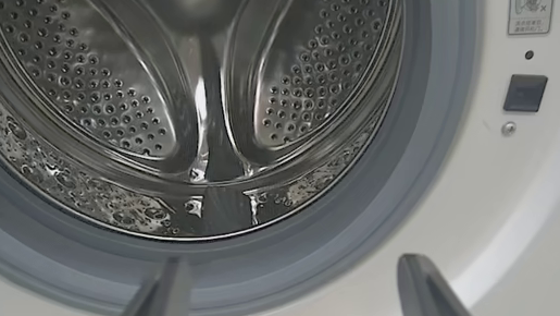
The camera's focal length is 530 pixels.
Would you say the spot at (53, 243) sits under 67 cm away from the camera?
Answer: yes
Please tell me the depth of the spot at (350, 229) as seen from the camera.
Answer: The distance from the camera to the spot at (350, 229) is 34 cm.
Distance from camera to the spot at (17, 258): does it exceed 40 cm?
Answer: no
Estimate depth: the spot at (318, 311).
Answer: By my estimate, the spot at (318, 311) is 36 cm from the camera.
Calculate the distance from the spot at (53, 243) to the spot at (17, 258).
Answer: The distance of the spot at (53, 243) from the spot at (17, 258) is about 2 cm.
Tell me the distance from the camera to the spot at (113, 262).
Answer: Relative to the camera, the spot at (113, 262) sits at a depth of 34 cm.
